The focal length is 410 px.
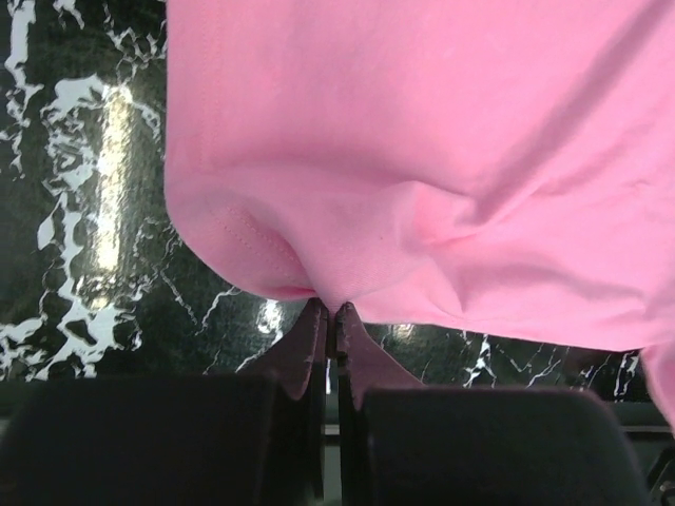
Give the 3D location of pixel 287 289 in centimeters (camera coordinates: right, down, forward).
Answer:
(-2.1, 1.3, 16.7)

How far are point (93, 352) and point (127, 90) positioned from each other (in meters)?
0.137

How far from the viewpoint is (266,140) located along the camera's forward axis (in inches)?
7.90

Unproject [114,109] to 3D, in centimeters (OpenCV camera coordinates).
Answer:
(-10.2, -6.7, 18.4)

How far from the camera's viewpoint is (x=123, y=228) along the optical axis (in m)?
0.202

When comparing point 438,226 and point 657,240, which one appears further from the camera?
point 657,240

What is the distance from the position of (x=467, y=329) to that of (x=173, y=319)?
0.179 meters

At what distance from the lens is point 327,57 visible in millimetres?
198

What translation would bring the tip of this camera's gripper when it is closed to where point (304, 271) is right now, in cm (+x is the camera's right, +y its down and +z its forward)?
(-1.1, -1.4, 0.9)

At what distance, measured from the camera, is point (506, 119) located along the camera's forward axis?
0.781 ft

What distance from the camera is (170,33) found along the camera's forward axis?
0.176 m

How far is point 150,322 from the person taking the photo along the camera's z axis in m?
0.222

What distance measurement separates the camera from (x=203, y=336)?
0.765 ft

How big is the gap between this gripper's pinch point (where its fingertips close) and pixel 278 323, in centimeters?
10.2

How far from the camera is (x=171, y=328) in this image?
0.226 meters

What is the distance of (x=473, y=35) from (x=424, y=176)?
0.077m

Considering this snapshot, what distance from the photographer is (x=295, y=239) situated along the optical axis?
15.3cm

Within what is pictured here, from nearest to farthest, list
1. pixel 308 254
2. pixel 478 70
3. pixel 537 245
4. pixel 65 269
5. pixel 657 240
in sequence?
pixel 308 254
pixel 65 269
pixel 478 70
pixel 537 245
pixel 657 240

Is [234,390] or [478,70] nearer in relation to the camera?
[234,390]

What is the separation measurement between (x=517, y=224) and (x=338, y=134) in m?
0.128

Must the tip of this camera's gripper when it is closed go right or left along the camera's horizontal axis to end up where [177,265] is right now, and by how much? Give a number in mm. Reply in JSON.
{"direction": "left", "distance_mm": 83}

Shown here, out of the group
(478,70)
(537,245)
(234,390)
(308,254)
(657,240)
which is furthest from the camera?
(657,240)

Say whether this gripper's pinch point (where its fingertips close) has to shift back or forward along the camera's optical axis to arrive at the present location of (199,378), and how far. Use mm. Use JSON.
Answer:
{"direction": "back", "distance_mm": 116}

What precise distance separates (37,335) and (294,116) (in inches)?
6.78

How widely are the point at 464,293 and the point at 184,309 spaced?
0.532ft

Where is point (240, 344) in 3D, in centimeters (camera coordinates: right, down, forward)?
(-5.8, 5.1, 24.1)
